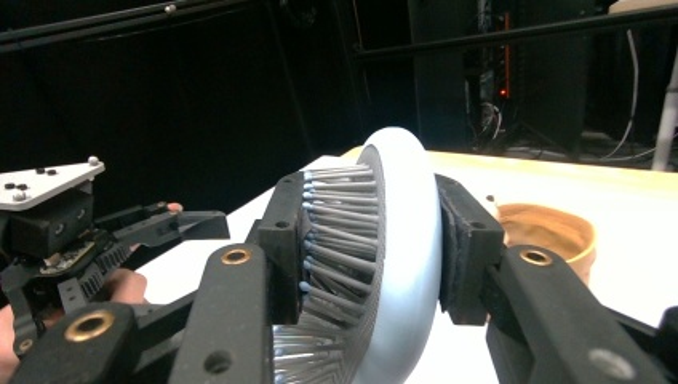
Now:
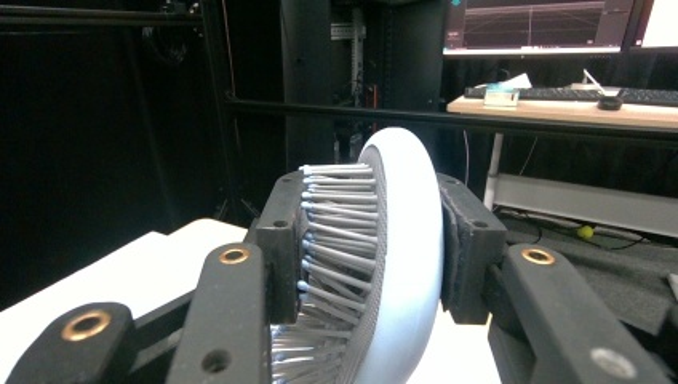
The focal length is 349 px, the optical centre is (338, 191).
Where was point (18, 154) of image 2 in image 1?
[207, 119]
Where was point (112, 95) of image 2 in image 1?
[263, 62]
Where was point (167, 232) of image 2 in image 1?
hidden
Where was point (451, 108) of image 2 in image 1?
[614, 8]
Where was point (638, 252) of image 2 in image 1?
out of view
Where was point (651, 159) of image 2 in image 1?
out of view
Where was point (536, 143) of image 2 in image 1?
out of view
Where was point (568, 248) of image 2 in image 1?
out of view
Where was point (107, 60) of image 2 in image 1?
[257, 31]
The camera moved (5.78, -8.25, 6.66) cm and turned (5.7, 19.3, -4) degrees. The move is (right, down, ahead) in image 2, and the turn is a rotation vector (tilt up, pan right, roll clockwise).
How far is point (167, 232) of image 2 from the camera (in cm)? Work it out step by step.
Match in image 1: hidden, so can't triangulate
Depth ≈ 142.8 cm
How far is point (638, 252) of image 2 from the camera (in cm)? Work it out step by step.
Match in image 1: out of view, so can't triangulate
Depth ≈ 161.6 cm
